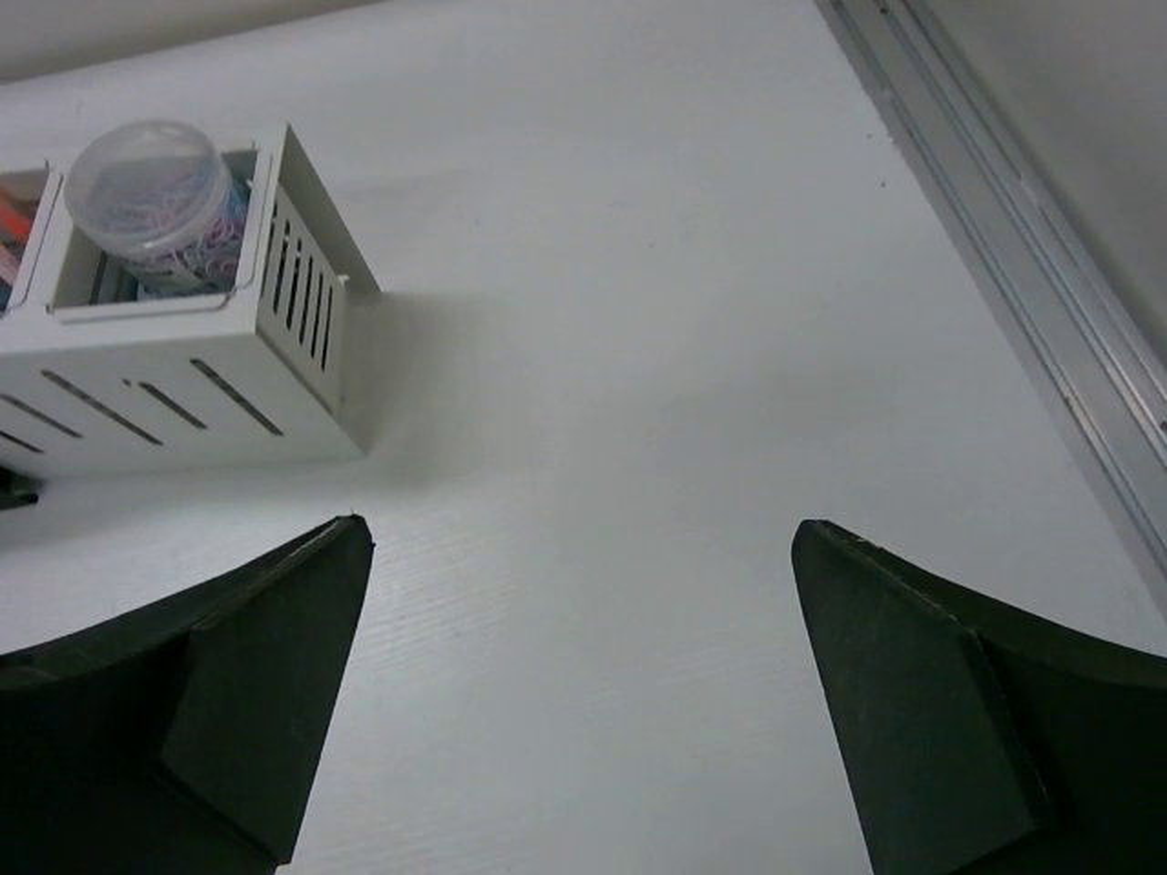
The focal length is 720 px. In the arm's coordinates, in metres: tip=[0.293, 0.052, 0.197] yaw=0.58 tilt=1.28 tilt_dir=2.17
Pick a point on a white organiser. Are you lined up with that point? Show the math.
White organiser: at (228, 378)
Spot straight below the gripper: (613, 657)
Error right in the picture ≈ -0.154 m
Error up in the picture ≈ 0.099 m
Picture right, in the arm's axes = (cos(yaw), sin(yaw)) = (cos(0.58), sin(0.58)) = (0.836, 0.548)
Picture up, in the arm's axes = (-sin(yaw), cos(yaw)) = (-0.548, 0.836)
Move = error right × picture right + error up × picture up = -0.154 × (0.836, 0.548) + 0.099 × (-0.548, 0.836) = (-0.183, -0.002) m
New position = tip + move = (0.293, 0.052) + (-0.183, -0.002) = (0.110, 0.050) m
Distance to move = √((-0.183)² + (-0.002)²) = 0.183 m
Lined up (within 0.02 m)? 0.183 ≥ 0.02, so no
